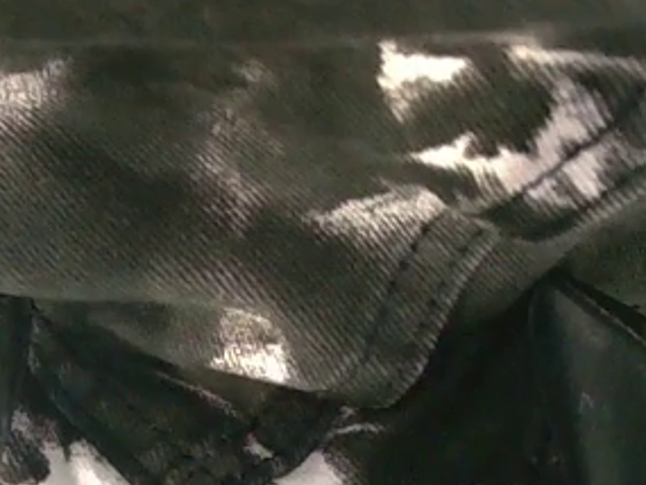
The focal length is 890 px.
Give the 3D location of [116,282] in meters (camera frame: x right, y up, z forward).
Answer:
(-0.027, -0.005, 0.117)

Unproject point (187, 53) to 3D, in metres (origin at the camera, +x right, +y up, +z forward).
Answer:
(-0.016, 0.023, 0.105)

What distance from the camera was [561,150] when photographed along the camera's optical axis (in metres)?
0.104

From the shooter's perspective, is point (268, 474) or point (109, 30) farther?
point (268, 474)

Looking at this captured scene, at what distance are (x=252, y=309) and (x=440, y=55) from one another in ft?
0.137

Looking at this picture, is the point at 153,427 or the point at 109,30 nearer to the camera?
the point at 109,30

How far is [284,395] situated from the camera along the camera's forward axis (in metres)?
0.140

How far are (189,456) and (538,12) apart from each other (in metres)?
0.083

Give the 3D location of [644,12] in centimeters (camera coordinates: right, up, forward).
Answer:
(3.5, 2.5, 9.5)

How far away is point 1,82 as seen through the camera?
10.7cm

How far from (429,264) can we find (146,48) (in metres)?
0.045

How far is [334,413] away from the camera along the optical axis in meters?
0.139

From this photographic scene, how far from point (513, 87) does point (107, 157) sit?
0.165ft

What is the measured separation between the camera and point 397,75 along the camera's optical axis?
0.103 m

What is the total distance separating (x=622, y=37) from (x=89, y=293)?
74 millimetres

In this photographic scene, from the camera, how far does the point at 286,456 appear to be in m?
0.138

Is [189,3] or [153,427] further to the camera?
[153,427]

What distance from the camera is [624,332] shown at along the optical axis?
114 mm

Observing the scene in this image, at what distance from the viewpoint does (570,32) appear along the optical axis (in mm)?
99

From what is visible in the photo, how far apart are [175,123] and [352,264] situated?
0.095 feet

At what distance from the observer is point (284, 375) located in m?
0.125
